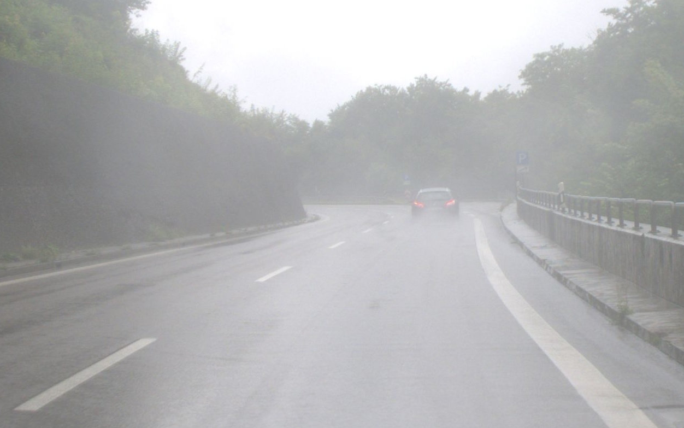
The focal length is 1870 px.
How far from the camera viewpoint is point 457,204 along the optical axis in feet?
225

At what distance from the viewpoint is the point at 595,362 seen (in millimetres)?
15952

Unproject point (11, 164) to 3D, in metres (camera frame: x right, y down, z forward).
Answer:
(-6.74, -1.00, 38.27)

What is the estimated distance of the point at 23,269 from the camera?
33184 mm

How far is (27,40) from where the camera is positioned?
205 feet

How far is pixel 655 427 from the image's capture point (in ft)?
38.4

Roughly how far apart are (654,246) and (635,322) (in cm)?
433

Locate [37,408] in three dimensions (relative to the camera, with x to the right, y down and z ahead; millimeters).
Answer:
(-2083, 1320, 12827)

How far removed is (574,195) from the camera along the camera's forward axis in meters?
40.4

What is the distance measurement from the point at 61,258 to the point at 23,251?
1.04 meters

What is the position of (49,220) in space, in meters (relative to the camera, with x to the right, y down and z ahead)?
(-6.30, 0.14, 40.48)

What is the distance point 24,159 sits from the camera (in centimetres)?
3973

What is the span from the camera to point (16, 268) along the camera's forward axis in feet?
111

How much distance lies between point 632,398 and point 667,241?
10.0m

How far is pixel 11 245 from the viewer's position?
118 ft
